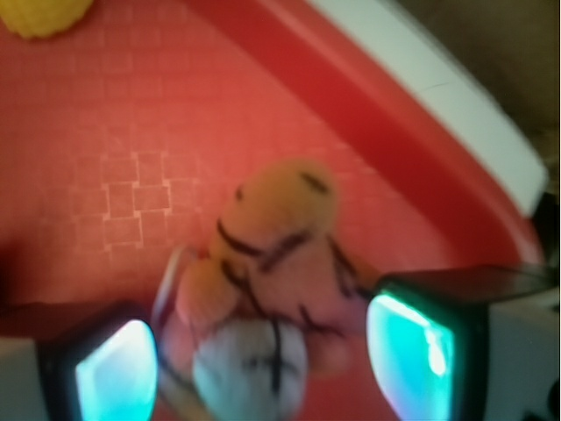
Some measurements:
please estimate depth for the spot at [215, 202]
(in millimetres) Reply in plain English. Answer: The spot at [215, 202] appears at a camera distance of 83 millimetres.
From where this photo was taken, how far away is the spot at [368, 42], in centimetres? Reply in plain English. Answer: Relative to the camera, the spot at [368, 42] sits at a depth of 9.8 centimetres.
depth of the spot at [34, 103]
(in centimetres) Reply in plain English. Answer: The distance between the lens and the spot at [34, 103] is 7.7 centimetres.
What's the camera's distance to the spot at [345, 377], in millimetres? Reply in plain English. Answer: Relative to the camera, the spot at [345, 377] sits at a depth of 85 millimetres.
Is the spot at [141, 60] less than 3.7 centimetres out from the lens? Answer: no
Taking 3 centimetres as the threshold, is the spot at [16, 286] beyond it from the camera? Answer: yes
